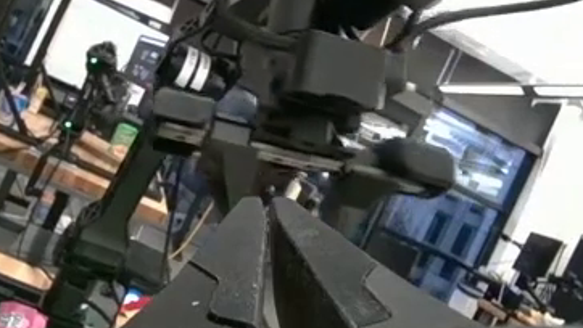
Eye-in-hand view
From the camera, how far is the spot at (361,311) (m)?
0.065
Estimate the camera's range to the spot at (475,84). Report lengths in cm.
498.9
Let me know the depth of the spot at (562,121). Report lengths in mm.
5150
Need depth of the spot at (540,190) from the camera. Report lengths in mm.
5064
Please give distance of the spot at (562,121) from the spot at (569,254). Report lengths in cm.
143.4
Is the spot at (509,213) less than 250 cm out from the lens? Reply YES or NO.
NO
